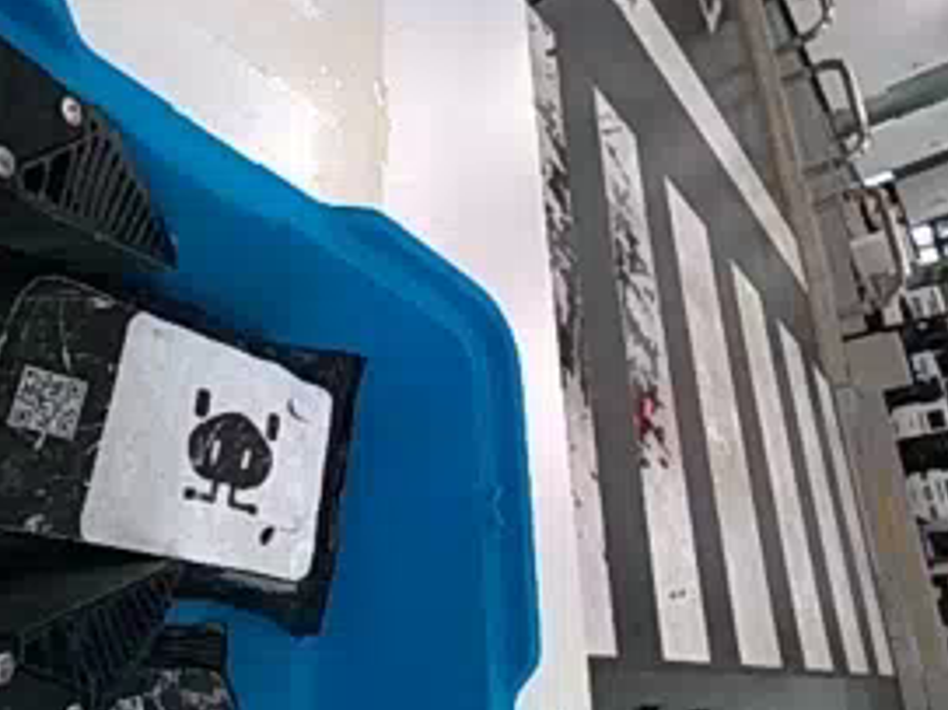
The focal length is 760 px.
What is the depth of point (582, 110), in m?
2.888
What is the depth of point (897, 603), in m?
5.283
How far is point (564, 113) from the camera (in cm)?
274.3
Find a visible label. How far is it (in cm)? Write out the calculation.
Pixel: (208, 473)
Edge pixels: (192, 556), (242, 356)
Size in pixels = sqrt((242 - 192)^2 + (556 - 356)^2) = 206 px
Physical size: about 5.4 cm
Depth = focal length * physical size / size in pixels = 760 * 5.4 / 206 = 19.9 cm
